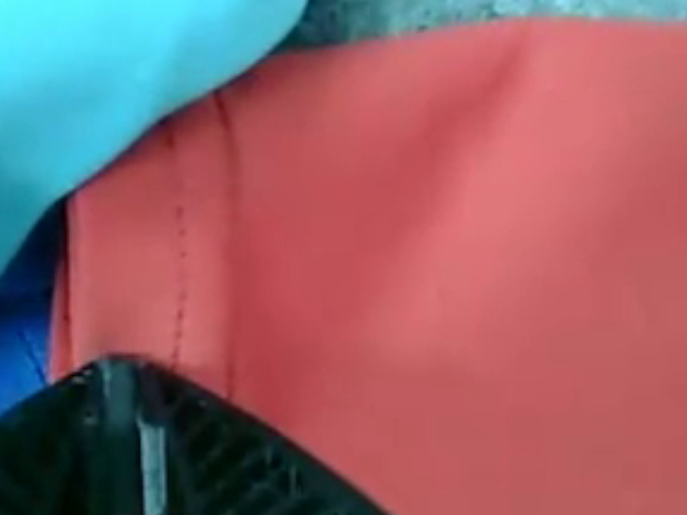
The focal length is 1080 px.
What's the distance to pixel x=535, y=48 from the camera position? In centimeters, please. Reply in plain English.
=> I'd say 13.5 centimetres.
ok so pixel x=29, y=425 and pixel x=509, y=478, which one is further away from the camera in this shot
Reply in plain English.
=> Pixel x=509, y=478 lies farther out.
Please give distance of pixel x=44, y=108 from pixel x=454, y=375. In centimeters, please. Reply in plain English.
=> About 6.4 centimetres.
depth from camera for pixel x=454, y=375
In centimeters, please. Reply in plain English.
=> Around 13.5 centimetres.
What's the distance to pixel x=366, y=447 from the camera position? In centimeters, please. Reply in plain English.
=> It's about 13.4 centimetres away.
